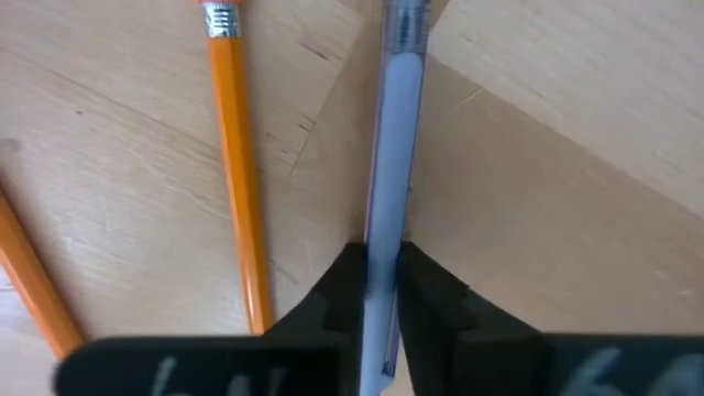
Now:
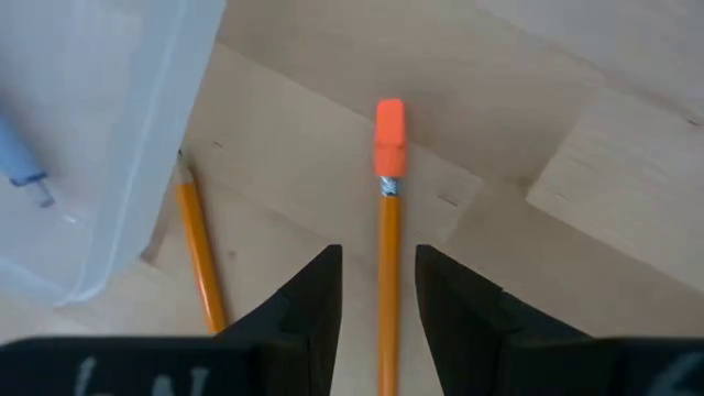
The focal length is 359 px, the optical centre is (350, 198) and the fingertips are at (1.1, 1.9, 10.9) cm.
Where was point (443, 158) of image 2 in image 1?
out of view
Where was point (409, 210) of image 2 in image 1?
[257, 63]
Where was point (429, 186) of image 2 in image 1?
[284, 25]
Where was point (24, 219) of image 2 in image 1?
out of view
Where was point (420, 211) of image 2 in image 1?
[274, 65]
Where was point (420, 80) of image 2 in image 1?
out of view
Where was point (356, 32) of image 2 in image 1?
out of view
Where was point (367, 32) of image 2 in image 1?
out of view
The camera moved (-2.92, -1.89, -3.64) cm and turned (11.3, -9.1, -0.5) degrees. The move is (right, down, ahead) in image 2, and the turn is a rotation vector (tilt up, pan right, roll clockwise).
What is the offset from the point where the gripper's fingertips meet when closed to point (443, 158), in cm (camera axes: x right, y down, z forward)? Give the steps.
In image 1: out of view, so can't triangulate
Depth ~ 12.4 cm
Right of the camera = (x - centre x) * depth / focal length = (443 - 350) * 12.4 / 359 = 3.2 cm
Down from the camera = (y - centre y) * depth / focal length = (158 - 198) * 12.4 / 359 = -1.4 cm
From the fingertips = (right, down, depth) - fingertips = (3.2, -1.4, 12.4) - (1.1, 1.9, 10.9) = (2.1, -3.3, 1.5) cm
Between the fingers? no
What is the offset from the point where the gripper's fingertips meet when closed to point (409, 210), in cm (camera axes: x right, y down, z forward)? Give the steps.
In image 1: (257, 63)
Lens distortion: small
Without the rotation = (257, 63) rotated by (-11.3, 9.1, 0.5) degrees = (320, 141)
Shift in x = 320 - 409 = -89 px
Pixels from centre = 320 - 350 = -30 px
Depth = (focal length * move right - pixels from centre * move ahead) / shift = (359 * (-2.92) - (-30) * (-3.64)) / (-89) = (-1048.28 - 109.2) / (-89) = -1157.48 / (-89) = 13.0 cm
Right of the camera = (x - centre x) * depth / focal length = (409 - 350) * 13.0 / 359 = 2.1 cm
Down from the camera = (y - centre y) * depth / focal length = (210 - 198) * 13.0 / 359 = 0.4 cm
From the fingertips = (right, down, depth) - fingertips = (2.1, 0.4, 13.0) - (1.1, 1.9, 10.9) = (1.0, -1.5, 2.1) cm
Between the fingers? no
